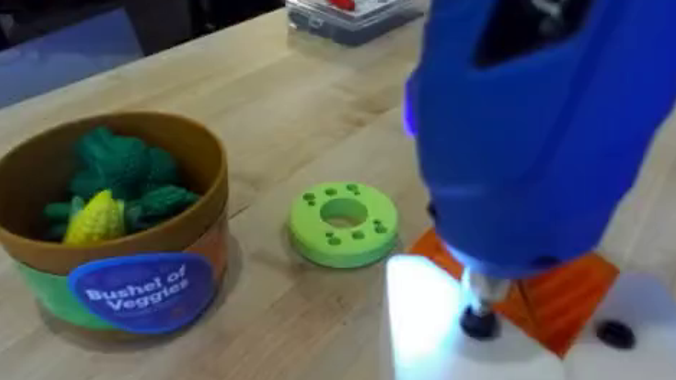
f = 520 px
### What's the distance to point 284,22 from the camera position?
roughly 31.6 inches

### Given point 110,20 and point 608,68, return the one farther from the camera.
point 110,20

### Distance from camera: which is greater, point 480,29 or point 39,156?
point 39,156

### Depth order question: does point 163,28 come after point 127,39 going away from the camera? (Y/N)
Y

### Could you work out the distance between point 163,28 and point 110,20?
roughly 55.8 inches

